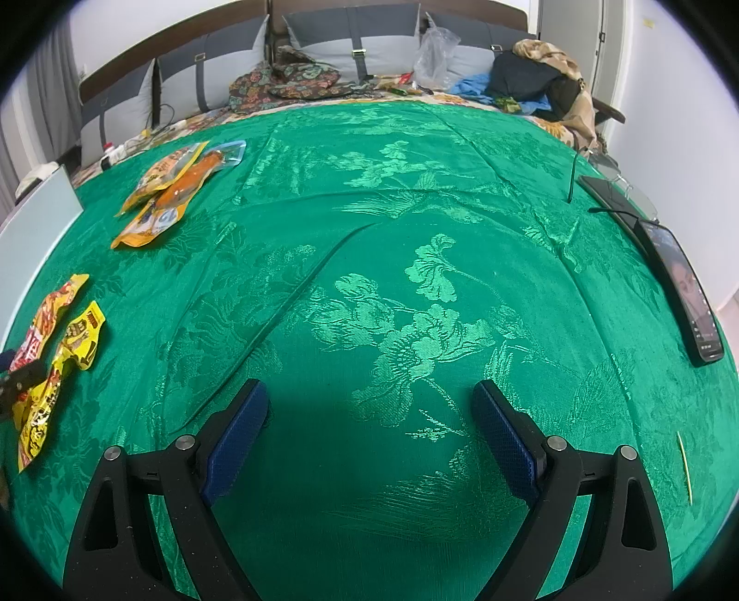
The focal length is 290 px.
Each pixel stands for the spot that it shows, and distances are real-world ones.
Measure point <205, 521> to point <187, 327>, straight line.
roughly 12.5cm
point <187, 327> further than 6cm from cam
yes
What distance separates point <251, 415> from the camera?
roughly 9.6cm
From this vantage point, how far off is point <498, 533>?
roughly 7.8cm
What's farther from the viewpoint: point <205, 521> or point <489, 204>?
point <489, 204>
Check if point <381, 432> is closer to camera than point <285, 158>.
yes
